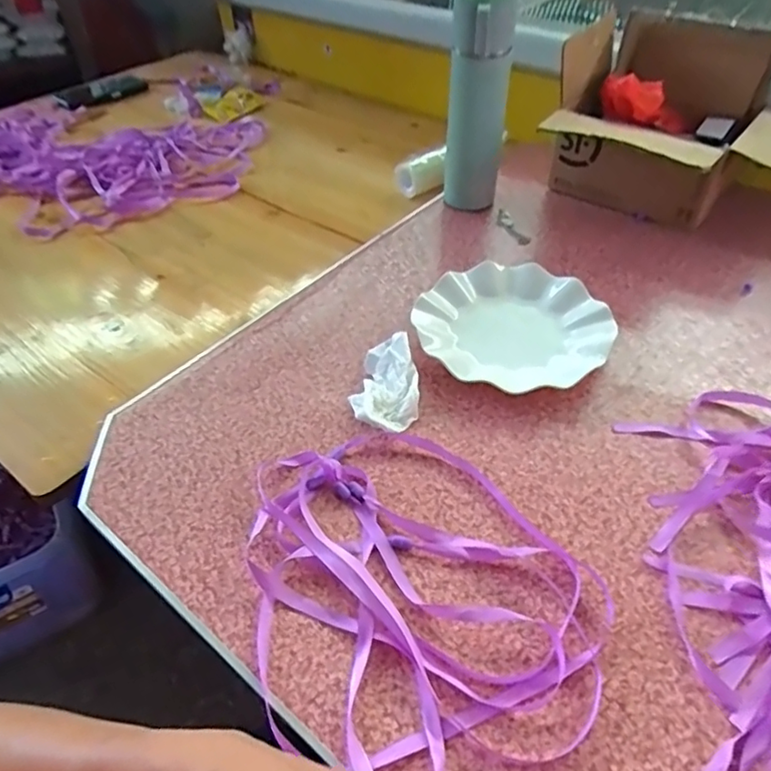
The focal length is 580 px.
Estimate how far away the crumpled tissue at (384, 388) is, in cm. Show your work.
Opposite edges: (396, 332), (396, 432)
Real size ≈ 9.1 cm
Apparent size = 432 - 332 = 100 px
Distance from the camera = focal length × real size / apparent size = 580 × 9.1 / 100 = 52.8 cm
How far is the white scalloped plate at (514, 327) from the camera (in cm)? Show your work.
Opposite edges: (415, 300), (610, 350)
Real size ≈ 20.3 cm
Apparent size = √((610 - 415)² + (350 - 300)²) = 201 px
Distance from the camera = focal length × real size / apparent size = 580 × 20.3 / 201 = 58.6 cm
